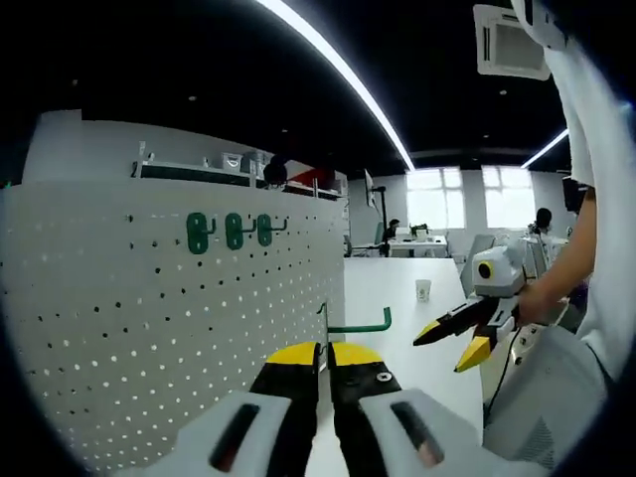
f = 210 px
Tell me whether the spot at pixel x=207, y=347 is closer to the camera than the spot at pixel x=454, y=380. Answer yes or no.
Yes

Next: the spot at pixel x=486, y=168 or the spot at pixel x=402, y=242, which is closer to the camera? Use a full sentence.
Of the spot at pixel x=486, y=168 and the spot at pixel x=402, y=242, the shallower in depth is the spot at pixel x=402, y=242.

I need to know which of the spot at pixel x=294, y=259 and the spot at pixel x=221, y=223 is farther from the camera. Use a full sentence.
Given the spot at pixel x=294, y=259 and the spot at pixel x=221, y=223, the farther one from the lens is the spot at pixel x=294, y=259.

How far is the spot at pixel x=302, y=335 from where the picture was taken? Use a full sentence.
Relative to the camera, the spot at pixel x=302, y=335 sits at a depth of 14.2 inches.

